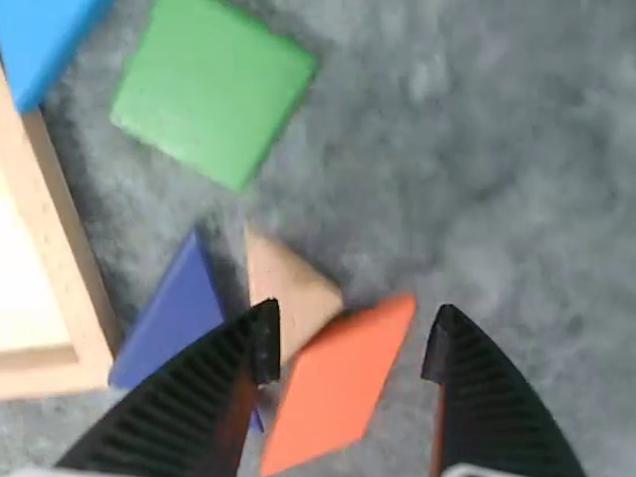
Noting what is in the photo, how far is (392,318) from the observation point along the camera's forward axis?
0.136m

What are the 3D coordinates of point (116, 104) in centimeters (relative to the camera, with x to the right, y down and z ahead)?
(-4.5, -3.0, 11.5)

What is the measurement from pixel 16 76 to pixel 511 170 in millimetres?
114

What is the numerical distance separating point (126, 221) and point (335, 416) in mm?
79

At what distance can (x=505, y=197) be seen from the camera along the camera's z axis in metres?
0.131

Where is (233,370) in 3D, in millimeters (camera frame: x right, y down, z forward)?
(-16, 25, 100)

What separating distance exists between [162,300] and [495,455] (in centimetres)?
8.6

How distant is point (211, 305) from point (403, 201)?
5.6 centimetres

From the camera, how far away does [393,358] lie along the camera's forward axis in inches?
5.56

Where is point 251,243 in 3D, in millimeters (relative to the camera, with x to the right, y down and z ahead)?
(-18, 1, 138)

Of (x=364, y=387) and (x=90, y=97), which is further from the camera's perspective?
(x=364, y=387)

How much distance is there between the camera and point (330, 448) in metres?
0.155

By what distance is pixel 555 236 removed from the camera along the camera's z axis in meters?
0.135

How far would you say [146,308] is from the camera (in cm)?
13.6

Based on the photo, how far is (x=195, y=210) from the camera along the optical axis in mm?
135

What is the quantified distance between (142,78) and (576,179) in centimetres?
10.4

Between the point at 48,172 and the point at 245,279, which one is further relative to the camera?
the point at 245,279

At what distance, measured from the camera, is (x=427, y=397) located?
0.159m

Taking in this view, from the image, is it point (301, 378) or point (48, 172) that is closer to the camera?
point (48, 172)

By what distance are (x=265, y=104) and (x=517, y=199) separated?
6.6cm

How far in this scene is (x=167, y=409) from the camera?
88mm
